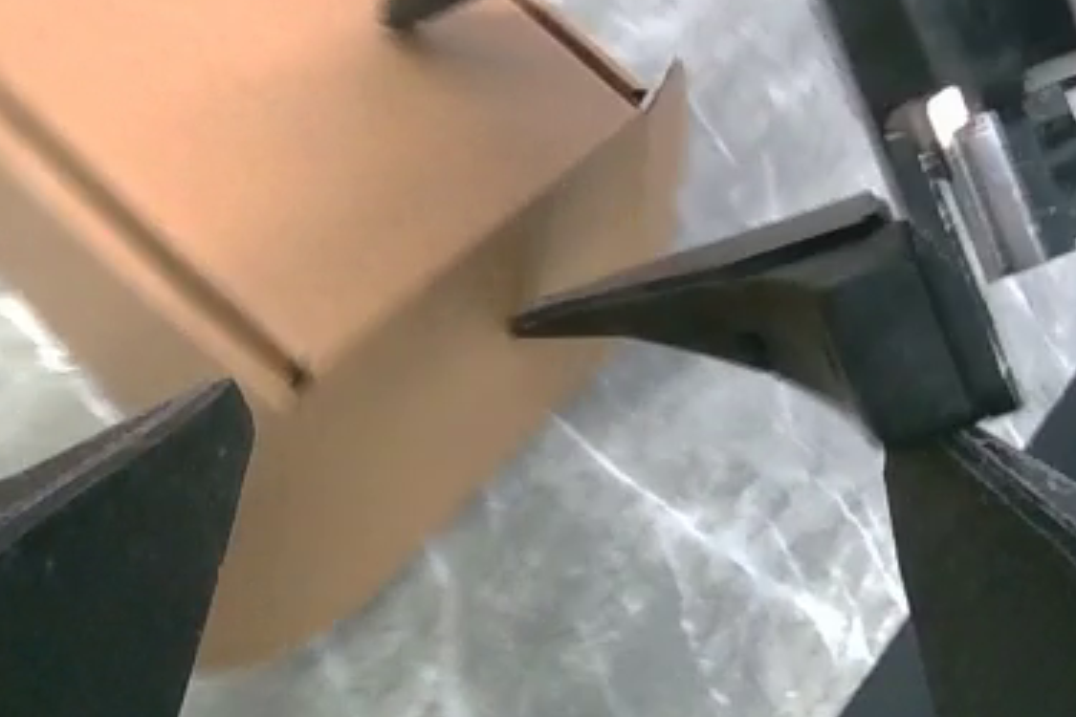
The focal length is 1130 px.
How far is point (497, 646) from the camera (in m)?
0.236
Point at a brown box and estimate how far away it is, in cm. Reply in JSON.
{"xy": [153, 101], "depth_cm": 19.7}
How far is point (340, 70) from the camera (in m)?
0.216
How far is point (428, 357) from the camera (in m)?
0.205
